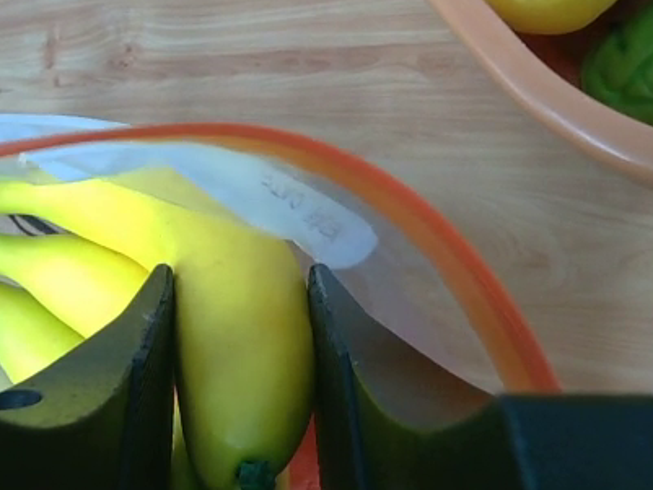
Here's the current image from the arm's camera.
Input: Judge whether the banana seen at column 230, row 345 lies more than 200 mm away from the camera. (yes/no)
Output: No.
Input: Give me the range from the camera to the surface at column 196, row 186. Roughly is fine.
Output: 154 mm.
Input: What's the distance from my viewpoint to the surface at column 407, row 124? Roughly is fine.
Output: 319 mm.
